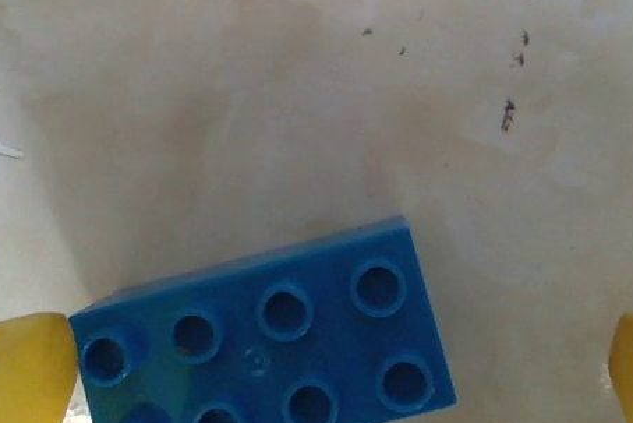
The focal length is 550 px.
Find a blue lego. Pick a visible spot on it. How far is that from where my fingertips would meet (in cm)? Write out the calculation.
Where the fingertips would meet: at (345, 341), depth ≈ 9.3 cm
Blue lego: at (308, 341), depth ≈ 9.3 cm
Forward = object depth - fingertip depth = 9.3 - 9.3 = 0.0 cm
Right of the fingertips ≈ -0.6 cm
Down from the fingertips ≈ 0.0 cm
Total distance = sqrt(forward^2 + right^2 + down^2) = sqrt(0.0^2 + (-0.6)^2 + 0.0^2) = 0.6 cm
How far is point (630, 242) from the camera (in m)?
0.110
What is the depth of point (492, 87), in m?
0.112
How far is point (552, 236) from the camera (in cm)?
11.1
